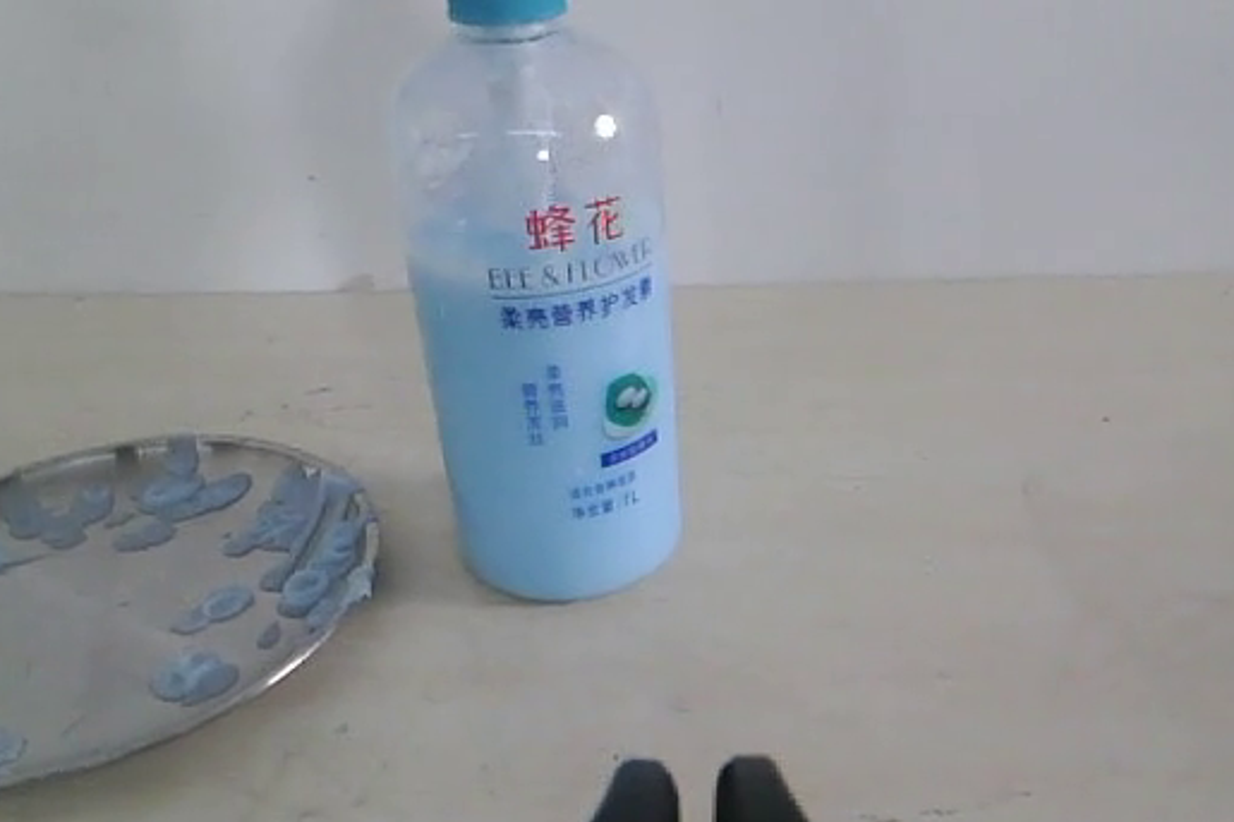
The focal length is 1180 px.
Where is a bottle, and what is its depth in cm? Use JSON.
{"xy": [523, 125], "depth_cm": 34.8}
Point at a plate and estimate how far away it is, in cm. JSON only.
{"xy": [140, 585], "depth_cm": 45.6}
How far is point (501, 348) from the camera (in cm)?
37.9
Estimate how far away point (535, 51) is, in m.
0.351
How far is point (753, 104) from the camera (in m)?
0.628
